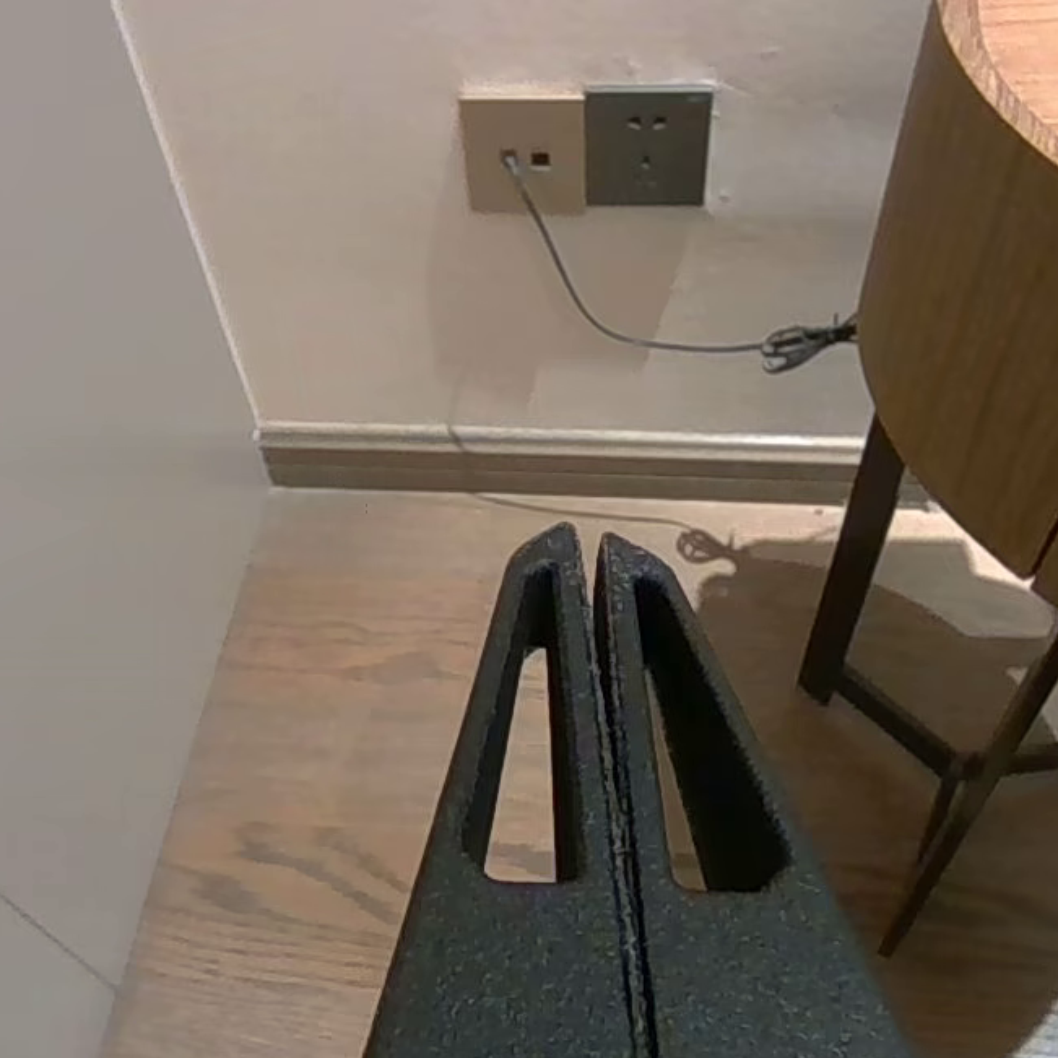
1. What gripper opening do I need for the socket seen at (649, 119)?
82 millimetres
2. How much distance separates the camera from the socket seen at (649, 119)?
710 millimetres
